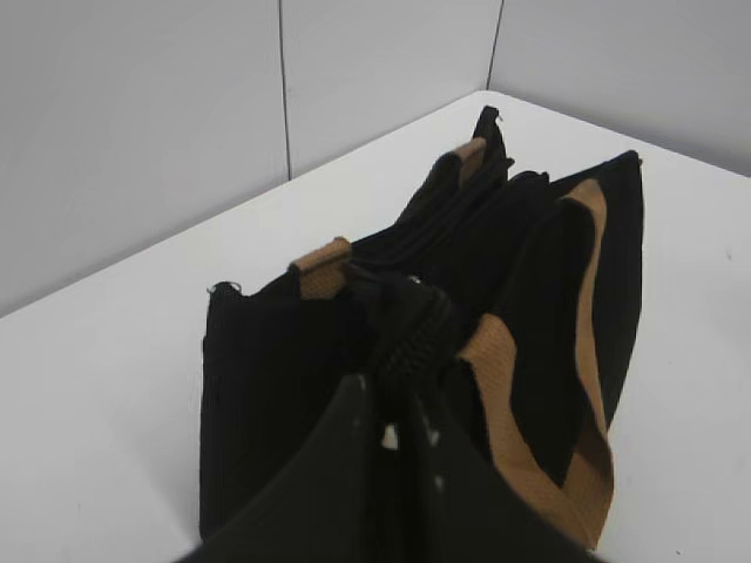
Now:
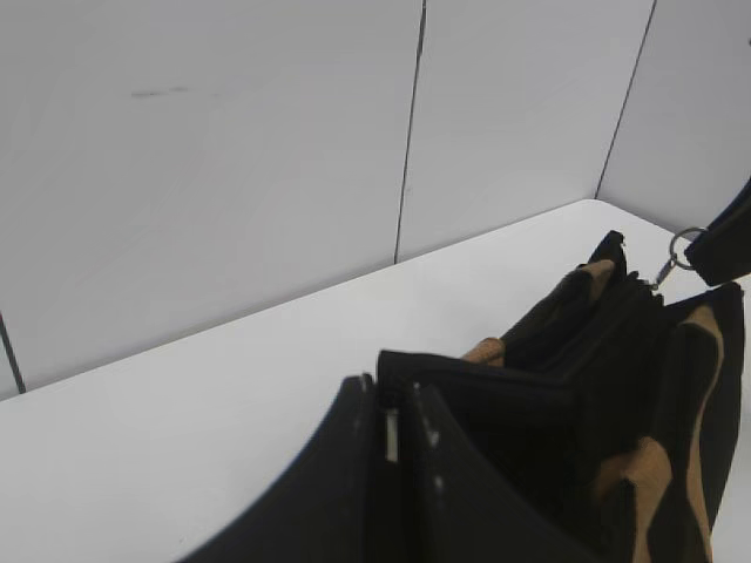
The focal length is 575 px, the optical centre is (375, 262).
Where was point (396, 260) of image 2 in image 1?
[290, 175]
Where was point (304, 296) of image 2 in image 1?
[191, 226]
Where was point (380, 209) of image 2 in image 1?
[262, 118]
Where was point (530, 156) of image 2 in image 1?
[418, 47]
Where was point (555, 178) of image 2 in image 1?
[446, 71]
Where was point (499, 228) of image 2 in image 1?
[395, 130]
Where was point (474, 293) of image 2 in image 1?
[377, 199]
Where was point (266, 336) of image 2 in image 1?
[153, 274]
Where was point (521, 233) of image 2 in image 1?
[418, 133]
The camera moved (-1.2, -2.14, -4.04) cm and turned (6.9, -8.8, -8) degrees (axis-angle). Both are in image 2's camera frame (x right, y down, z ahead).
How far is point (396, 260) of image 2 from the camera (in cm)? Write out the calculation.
Match in image 1: (290, 175)
Lens distortion: small
With the camera's turn undone = (290, 175) rotated by (-6.9, 8.8, 8) degrees = (387, 241)
Parallax in y = 241 - 260 = -19 px
Pixels from centre = 241 - 262 = -21 px
Depth = (focal length × move down - pixels from centre × move ahead) / parallax = (575 × (-2.14) - (-21) × (-4.04)) / (-19) = (-1230.5 - 84.84) / (-19) = -1315.34 / (-19) = 69.2 cm
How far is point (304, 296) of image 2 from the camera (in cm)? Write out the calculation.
Match in image 1: (191, 226)
Lens distortion: small
With the camera's turn undone = (191, 226) rotated by (-6.9, 8.8, 8) degrees = (286, 277)
Parallax in y = 277 - 296 = -19 px
Pixels from centre = 277 - 262 = 15 px
Depth = (focal length × move down - pixels from centre × move ahead) / parallax = (575 × (-2.14) - 15 × (-4.04)) / (-19) = (-1230.5 - (-60.6)) / (-19) = -1169.9 / (-19) = 61.6 cm
